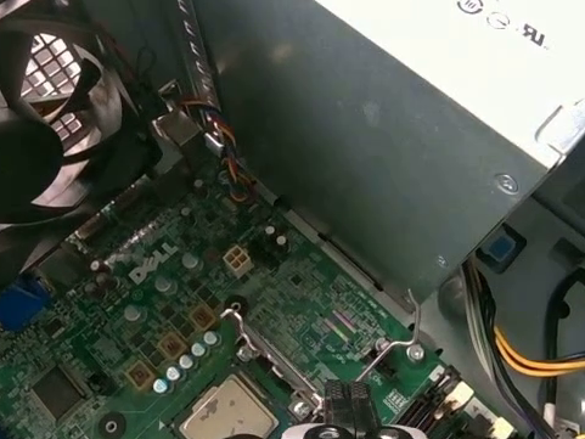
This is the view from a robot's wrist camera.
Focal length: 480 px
how far between the socket at (229, 411) and point (52, 421)
8.1 cm.
What's the distance from my viewpoint to the socket at (229, 411)?
21.1 cm.
From where this photo was taken, how far away is point (448, 22)?
11.6 cm.
Estimate the camera's range to point (52, 421).
21.9 cm.
How far off is point (240, 183) from whoever took this picture?
26.1 cm.
What distance separates point (405, 192) from point (448, 22)?
5.7 cm.
distance camera point (328, 416)
12.8 cm.
